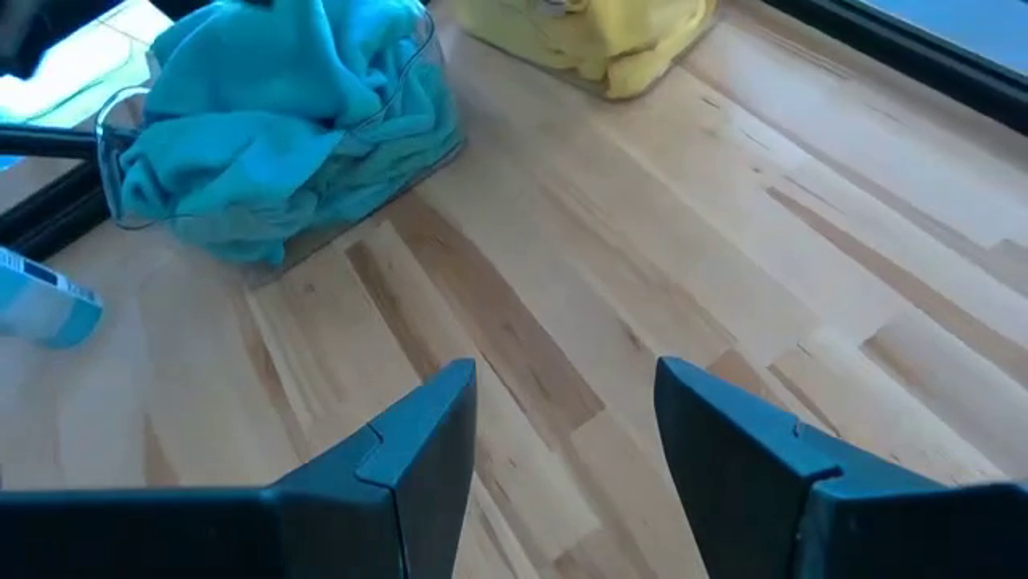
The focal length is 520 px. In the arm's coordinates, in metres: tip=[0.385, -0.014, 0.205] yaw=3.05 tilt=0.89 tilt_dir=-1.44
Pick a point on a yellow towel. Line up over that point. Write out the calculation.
Yellow towel: pixel (615, 41)
Spot straight below the gripper: (644, 499)
Error right in the image ≈ 0.015 m (measured parallel to the ground, though from here the point appears left of the landing spot)
Error up in the image ≈ 0.309 m
Image right, in the arm's axes = (cos(yaw), sin(yaw)) = (cos(3.05), sin(3.05)) = (-0.996, 0.091)
Image up, in the arm's axes = (-sin(yaw), cos(yaw)) = (-0.091, -0.996)
Move = error right * image right + error up * image up = 0.015 * (-0.996, 0.091) + 0.309 * (-0.091, -0.996) = (-0.043, -0.306) m
New position = tip + move = (0.385, -0.014) + (-0.043, -0.306) = (0.342, -0.320) m
Length of the move = sqrt((-0.043)^2 + (-0.306)^2) = 0.309 m
Lined up to begin with (within 0.02 m)? 0.309 >= 0.02, so no
